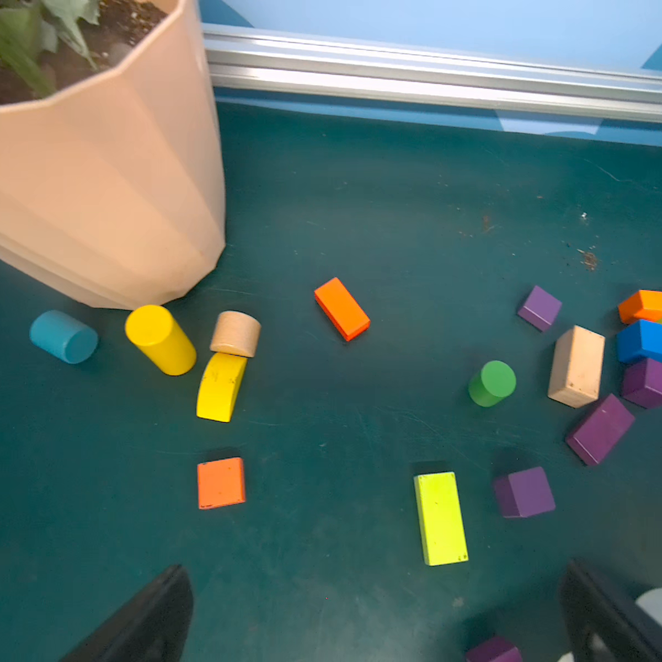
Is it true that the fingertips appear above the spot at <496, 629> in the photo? yes
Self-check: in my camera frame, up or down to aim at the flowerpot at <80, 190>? up
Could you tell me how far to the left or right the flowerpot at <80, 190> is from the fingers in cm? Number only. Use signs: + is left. 14.6
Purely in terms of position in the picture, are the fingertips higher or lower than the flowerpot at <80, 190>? lower
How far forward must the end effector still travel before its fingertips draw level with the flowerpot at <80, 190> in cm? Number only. 13.8
